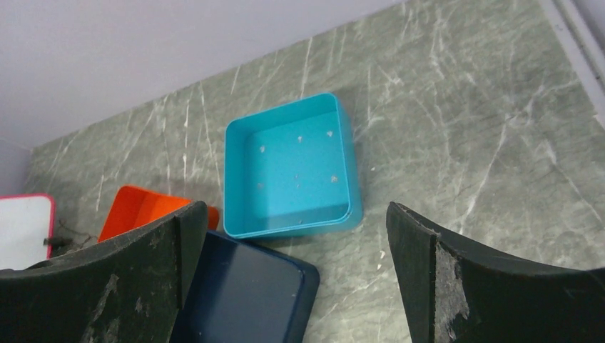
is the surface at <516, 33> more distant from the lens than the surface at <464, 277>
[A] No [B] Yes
B
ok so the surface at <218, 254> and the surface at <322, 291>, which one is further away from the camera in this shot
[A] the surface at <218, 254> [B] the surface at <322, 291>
A
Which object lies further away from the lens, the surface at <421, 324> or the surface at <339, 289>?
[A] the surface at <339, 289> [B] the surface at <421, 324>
A
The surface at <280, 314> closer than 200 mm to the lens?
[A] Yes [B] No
B
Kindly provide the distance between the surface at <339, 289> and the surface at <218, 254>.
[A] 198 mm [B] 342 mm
A
